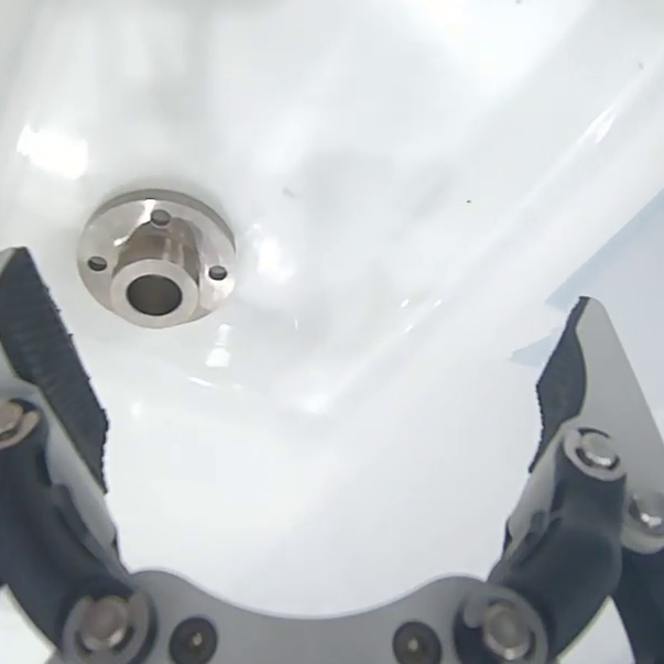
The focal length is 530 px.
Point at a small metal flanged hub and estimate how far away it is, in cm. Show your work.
Pixel: (154, 257)
Edges: (77, 259), (235, 259)
Size in pixels = 235 - 77 = 158 px
Real size ≈ 5.5 cm
Depth = focal length * real size / size in pixels = 530 * 5.5 / 158 = 18.4 cm
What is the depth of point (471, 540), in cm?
38.0
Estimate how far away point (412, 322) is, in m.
0.235
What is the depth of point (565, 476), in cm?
8.0
